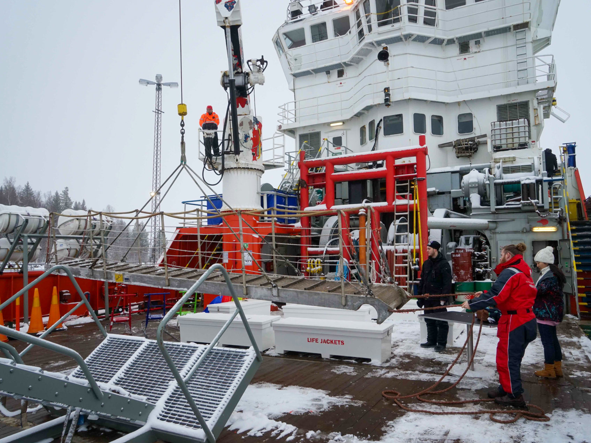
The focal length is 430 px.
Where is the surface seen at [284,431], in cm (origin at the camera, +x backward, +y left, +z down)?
(-411, 11, 202)

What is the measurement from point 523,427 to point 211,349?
3122 millimetres

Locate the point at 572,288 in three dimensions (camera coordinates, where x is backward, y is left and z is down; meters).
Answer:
(-10.51, -6.80, 1.64)

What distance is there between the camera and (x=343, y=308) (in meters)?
5.01

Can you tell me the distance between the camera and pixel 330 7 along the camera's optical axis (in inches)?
713

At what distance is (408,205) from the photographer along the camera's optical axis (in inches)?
405

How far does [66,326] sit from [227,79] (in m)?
7.51

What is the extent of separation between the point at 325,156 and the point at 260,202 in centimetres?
494

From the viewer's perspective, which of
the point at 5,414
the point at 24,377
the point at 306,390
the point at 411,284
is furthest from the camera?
the point at 411,284

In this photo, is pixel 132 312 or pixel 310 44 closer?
pixel 132 312

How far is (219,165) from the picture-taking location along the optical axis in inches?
476

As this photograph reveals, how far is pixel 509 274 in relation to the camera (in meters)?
4.67

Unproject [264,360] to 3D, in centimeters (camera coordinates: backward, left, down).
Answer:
(-680, 49, 220)

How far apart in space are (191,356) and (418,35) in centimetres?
1472

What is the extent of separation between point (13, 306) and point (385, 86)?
1330 cm

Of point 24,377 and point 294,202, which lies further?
point 294,202

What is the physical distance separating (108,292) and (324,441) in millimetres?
9588

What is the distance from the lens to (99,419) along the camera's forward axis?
170 inches

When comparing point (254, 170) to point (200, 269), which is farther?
point (254, 170)

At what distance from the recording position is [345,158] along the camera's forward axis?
1199cm

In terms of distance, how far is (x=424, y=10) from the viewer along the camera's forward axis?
15.8m

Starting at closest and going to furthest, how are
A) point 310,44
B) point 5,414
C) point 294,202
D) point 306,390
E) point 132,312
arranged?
1. point 5,414
2. point 306,390
3. point 132,312
4. point 294,202
5. point 310,44

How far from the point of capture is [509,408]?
14.9 feet
